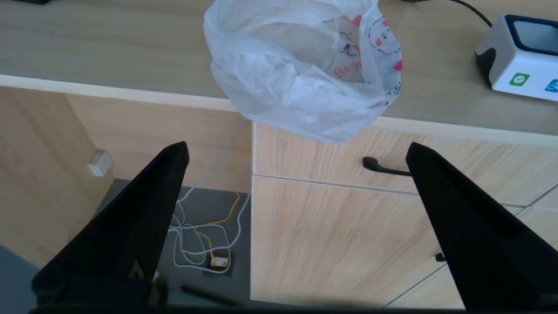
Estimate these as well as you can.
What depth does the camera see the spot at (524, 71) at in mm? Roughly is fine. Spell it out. Three hundred eighty-two millimetres.
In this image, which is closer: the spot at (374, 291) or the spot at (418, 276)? The spot at (418, 276).
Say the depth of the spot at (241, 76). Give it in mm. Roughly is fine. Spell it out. Two hundred ninety-eight millimetres.
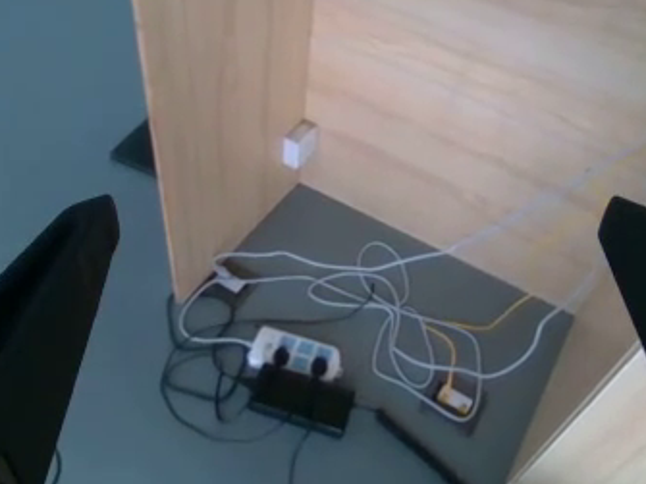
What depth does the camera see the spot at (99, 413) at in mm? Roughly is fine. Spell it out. One thousand two hundred seven millimetres.
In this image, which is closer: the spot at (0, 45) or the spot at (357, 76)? The spot at (357, 76).
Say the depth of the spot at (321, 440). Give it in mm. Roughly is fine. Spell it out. One thousand two hundred twelve millimetres.
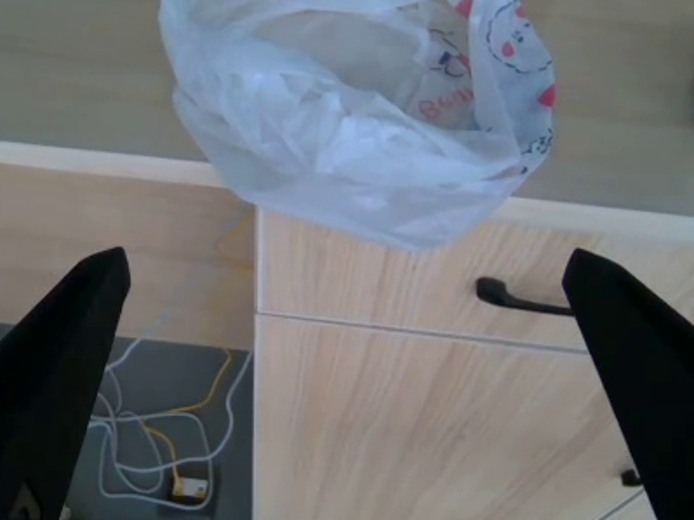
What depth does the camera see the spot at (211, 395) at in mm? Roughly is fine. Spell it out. One thousand two hundred thirty-nine millimetres.
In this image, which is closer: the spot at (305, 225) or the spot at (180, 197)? The spot at (305, 225).
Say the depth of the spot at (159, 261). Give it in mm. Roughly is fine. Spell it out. One thousand one hundred seventeen millimetres.
